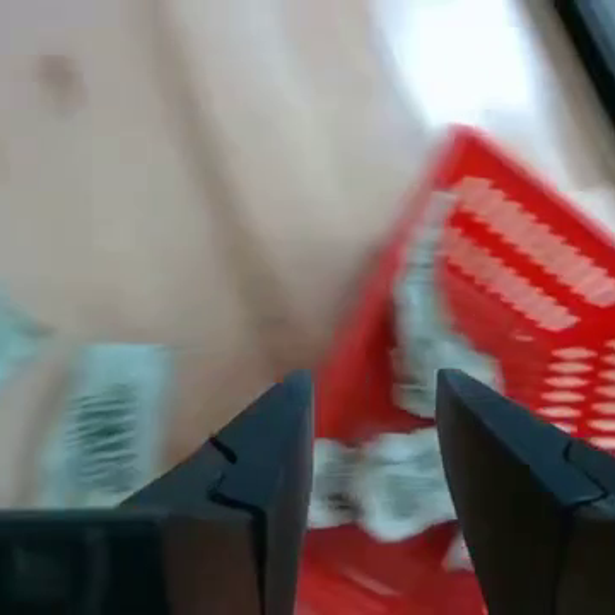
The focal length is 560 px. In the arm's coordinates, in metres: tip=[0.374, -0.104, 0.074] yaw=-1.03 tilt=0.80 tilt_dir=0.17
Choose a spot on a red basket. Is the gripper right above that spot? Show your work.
Red basket: pixel (561, 304)
Where the gripper would land: (276, 449)
Error right in the picture ≈ 0.111 m
Error up in the picture ≈ 0.061 m
Picture right, in the arm's axes = (cos(yaw), sin(yaw)) = (cos(-1.03), sin(-1.03)) = (0.515, -0.857)
Picture up, in the arm's axes = (-sin(yaw), cos(yaw)) = (0.857, 0.515)
Move = error right × picture right + error up × picture up = 0.111 × (0.515, -0.857) + 0.061 × (0.857, 0.515) = (0.109, -0.064) m
Goal = tip + move = (0.374, -0.104) + (0.109, -0.064) = (0.483, -0.168) m
Length of the move = √(0.109² + (-0.064)²) = 0.126 m
Lined up (within 0.02 m)? 0.126 ≥ 0.02, so no
